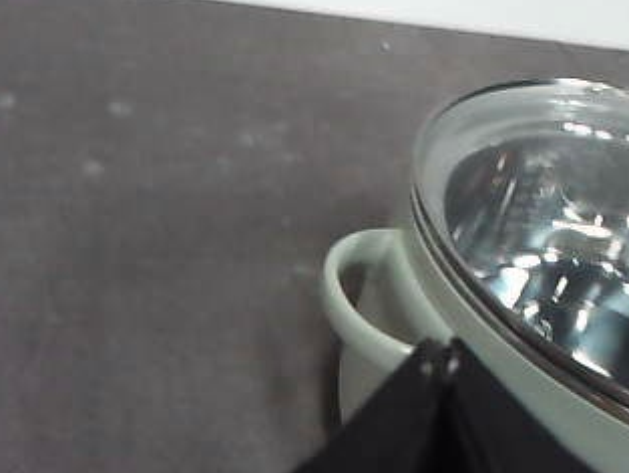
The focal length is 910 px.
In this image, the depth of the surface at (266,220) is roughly 21.1 inches.
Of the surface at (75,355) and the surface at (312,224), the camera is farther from the surface at (312,224).
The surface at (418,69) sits 29.3 inches from the camera.
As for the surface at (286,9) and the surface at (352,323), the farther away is the surface at (286,9).
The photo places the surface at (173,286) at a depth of 18.7 inches.
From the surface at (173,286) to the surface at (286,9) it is 15.0 inches.
